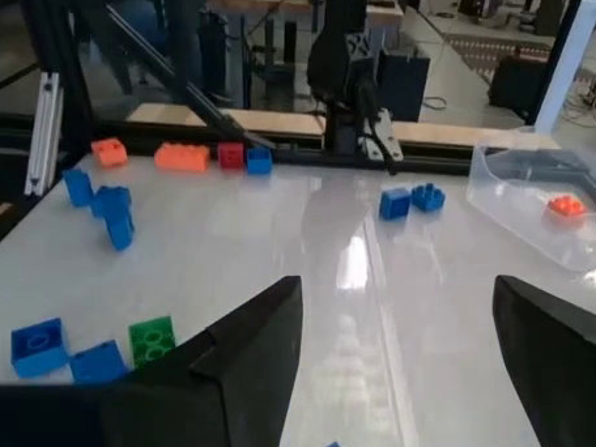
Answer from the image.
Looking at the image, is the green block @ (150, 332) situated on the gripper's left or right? left
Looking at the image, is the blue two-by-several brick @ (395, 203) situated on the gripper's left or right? right
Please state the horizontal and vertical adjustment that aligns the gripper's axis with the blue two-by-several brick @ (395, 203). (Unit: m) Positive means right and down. [0.041, 0.098]
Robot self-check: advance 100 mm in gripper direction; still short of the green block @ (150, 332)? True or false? True.
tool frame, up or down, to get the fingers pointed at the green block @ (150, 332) down
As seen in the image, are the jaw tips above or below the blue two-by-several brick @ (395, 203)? Below.
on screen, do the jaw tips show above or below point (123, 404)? Above.
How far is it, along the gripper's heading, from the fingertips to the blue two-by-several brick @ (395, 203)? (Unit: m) 0.389
